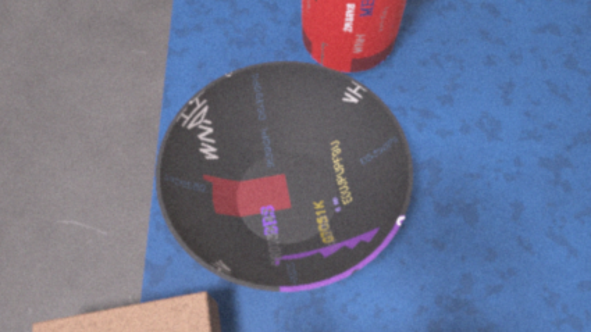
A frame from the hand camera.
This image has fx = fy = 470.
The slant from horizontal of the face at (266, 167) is 0°.
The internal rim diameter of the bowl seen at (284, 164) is 12.9 cm.
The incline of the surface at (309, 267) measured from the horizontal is 49°.
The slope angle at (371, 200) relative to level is 48°.
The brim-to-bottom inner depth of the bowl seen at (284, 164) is 4.1 cm.
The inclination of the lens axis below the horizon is 63°.
